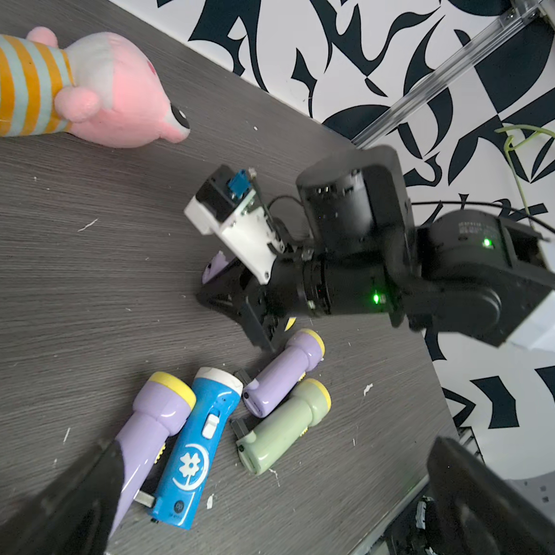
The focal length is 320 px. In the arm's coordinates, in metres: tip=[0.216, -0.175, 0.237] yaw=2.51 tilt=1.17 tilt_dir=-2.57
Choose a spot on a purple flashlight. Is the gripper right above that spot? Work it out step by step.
Purple flashlight: at (267, 390)
Going straight down, the gripper lands at: (74, 479)
Offset right in the picture ≈ 0.160 m
Offset up in the picture ≈ 0.080 m
Picture right, in the arm's axes = (cos(yaw), sin(yaw)) = (cos(2.51), sin(2.51)) = (-0.807, 0.590)
Picture up, in the arm's axes = (-sin(yaw), cos(yaw)) = (-0.590, -0.807)
Move = offset right · picture right + offset up · picture up = 0.160 · (-0.807, 0.590) + 0.080 · (-0.590, -0.807) = (-0.176, 0.030) m
Target = tip + move = (0.216, -0.175) + (-0.176, 0.030) = (0.040, -0.145) m
Length of the move = √((-0.176)² + 0.030²) = 0.179 m
Lined up (within 0.02 m)? 0.179 ≥ 0.02, so no
